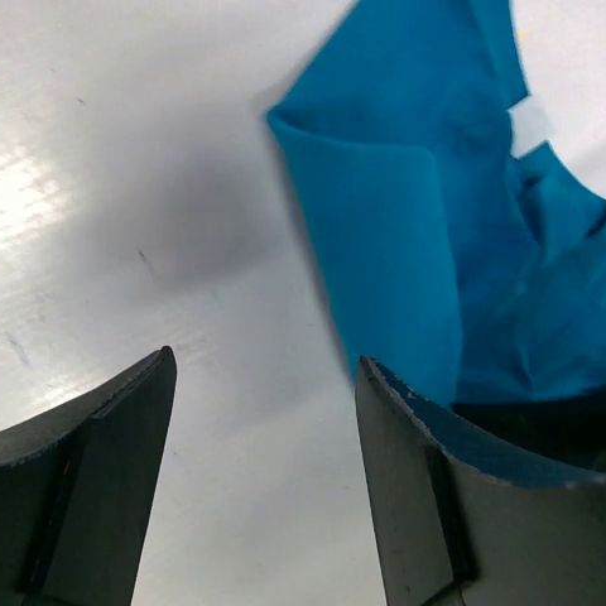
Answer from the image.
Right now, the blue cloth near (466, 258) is 170 mm from the gripper tips.
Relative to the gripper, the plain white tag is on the right.
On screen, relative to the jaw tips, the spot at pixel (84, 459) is lower.
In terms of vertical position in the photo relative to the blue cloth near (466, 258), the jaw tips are further down.
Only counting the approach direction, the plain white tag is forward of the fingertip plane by 167 mm.
